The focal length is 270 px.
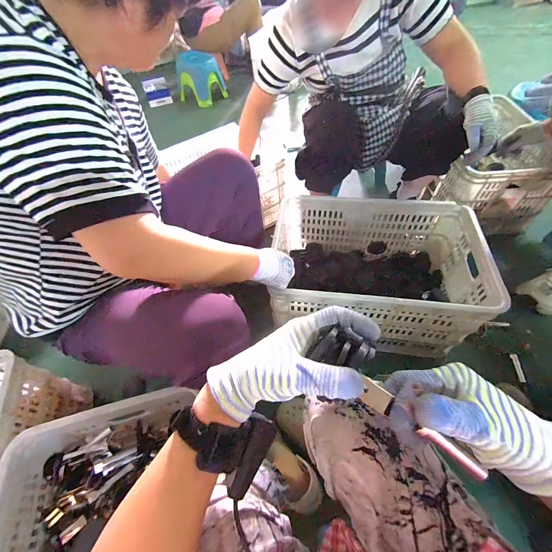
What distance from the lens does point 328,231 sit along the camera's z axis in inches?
36.00

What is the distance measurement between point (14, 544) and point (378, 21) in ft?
4.588

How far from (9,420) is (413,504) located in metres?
0.725

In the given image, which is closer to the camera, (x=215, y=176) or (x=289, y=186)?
(x=215, y=176)

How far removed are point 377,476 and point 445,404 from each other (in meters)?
0.122

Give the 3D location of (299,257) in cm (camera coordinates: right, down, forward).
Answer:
(8.9, -6.7, 99.4)

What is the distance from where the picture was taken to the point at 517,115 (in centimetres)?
109.5

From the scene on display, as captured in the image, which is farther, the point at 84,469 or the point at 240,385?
the point at 84,469

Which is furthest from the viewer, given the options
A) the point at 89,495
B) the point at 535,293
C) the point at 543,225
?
the point at 543,225

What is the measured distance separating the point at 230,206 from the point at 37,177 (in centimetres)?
45.8

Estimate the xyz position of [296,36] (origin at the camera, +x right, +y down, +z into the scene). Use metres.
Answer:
(0.060, -0.717, 0.805)

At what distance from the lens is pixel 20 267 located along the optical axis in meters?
0.469

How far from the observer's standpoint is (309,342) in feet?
0.803

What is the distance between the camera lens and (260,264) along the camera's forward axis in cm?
55.7

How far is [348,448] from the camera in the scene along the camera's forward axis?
0.266m

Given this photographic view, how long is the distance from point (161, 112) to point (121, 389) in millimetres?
2375

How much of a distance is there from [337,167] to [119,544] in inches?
41.88

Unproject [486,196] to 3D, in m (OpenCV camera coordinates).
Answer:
(0.730, -0.277, 0.931)

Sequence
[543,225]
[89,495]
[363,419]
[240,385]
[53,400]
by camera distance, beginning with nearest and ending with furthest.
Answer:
[240,385], [363,419], [89,495], [53,400], [543,225]

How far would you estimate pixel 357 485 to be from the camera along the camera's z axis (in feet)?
0.877

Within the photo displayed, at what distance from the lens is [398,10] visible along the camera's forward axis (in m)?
0.739

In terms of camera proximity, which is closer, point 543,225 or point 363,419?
point 363,419

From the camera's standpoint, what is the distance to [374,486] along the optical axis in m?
0.261
